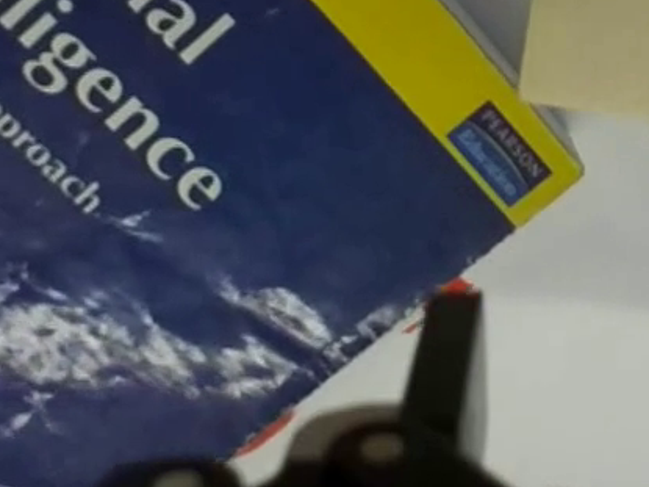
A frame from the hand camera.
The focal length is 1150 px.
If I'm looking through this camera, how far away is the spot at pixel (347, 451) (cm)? Approximately 11.7 centimeters
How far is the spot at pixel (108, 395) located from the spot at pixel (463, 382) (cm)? Approximately 20.0 centimeters
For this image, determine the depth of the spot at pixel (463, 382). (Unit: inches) Approximately 5.2 inches
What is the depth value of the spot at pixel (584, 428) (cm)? Approximately 35.3 centimeters
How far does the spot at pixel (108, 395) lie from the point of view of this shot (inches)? Approximately 12.6 inches
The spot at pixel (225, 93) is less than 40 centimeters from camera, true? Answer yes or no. Yes
